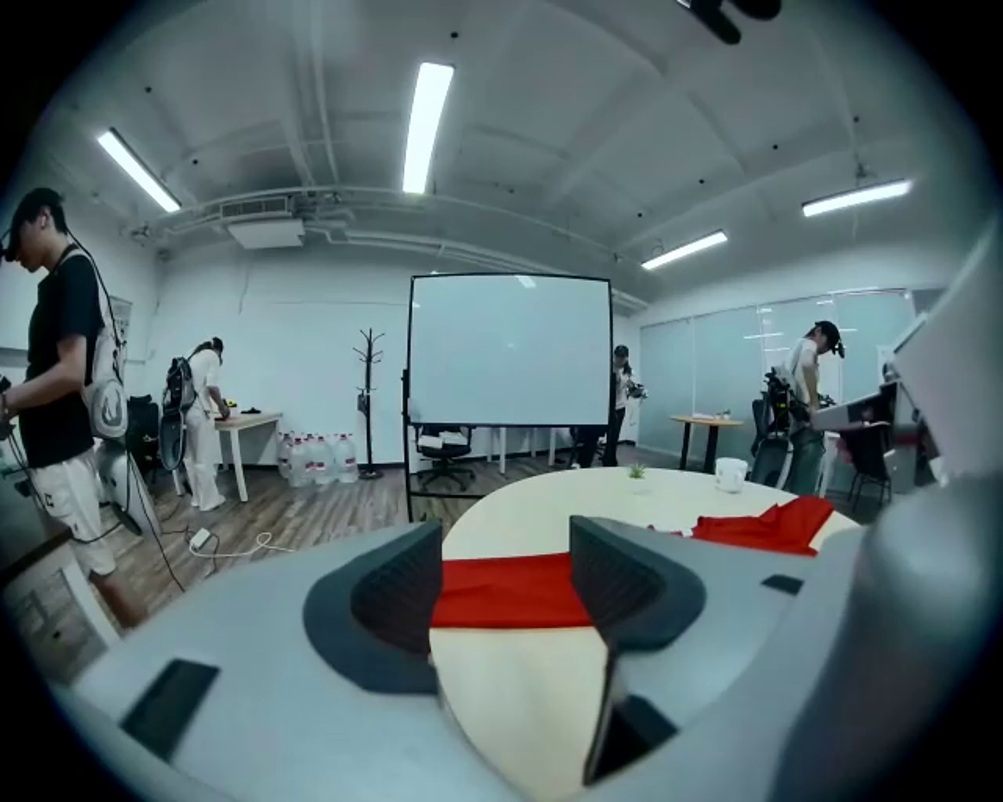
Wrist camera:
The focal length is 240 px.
Q: Estimate the big whiteboard at 503,350's real width, not how big it looks in the image. Report lengths in m. Digits only.
A: 1.17
Q: What distance separates the big whiteboard at 503,350 from the stand at 367,472, in m? Digits only.
A: 2.35
